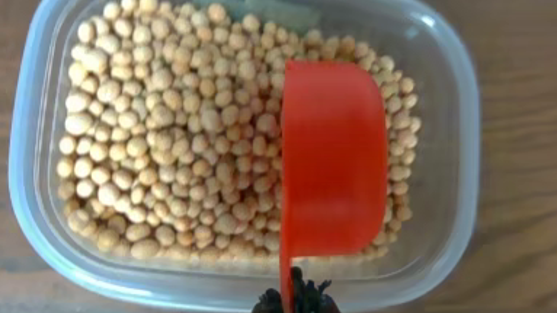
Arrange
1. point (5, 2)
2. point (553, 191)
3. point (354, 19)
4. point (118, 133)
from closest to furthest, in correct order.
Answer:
point (118, 133) < point (354, 19) < point (5, 2) < point (553, 191)

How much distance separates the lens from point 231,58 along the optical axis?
0.175 meters

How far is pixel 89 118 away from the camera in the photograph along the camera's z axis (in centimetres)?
15.9

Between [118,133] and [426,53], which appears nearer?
[118,133]

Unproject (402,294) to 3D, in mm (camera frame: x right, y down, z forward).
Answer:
(44, 50, 168)

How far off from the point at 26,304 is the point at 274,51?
5.96 inches

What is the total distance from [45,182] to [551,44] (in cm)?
28.9

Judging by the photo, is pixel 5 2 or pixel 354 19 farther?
pixel 5 2

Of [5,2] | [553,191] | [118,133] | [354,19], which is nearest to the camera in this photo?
[118,133]

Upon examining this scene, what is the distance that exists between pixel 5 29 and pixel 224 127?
0.121 meters

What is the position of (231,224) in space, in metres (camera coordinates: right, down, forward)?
(-0.017, 0.025, 0.169)

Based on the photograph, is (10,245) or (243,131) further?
(10,245)

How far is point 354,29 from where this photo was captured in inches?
7.47

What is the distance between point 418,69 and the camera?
19.4cm

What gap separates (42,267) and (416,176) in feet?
0.548

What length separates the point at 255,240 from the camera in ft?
0.565

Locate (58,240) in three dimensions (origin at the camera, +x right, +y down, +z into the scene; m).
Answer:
(-0.067, 0.026, 0.144)

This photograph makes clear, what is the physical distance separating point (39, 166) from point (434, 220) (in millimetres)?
142

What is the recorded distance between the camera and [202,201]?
0.170 m

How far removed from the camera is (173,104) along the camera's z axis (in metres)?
0.167

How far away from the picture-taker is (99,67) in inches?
6.29

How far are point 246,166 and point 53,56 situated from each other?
0.240ft

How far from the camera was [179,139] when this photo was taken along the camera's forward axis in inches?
6.54
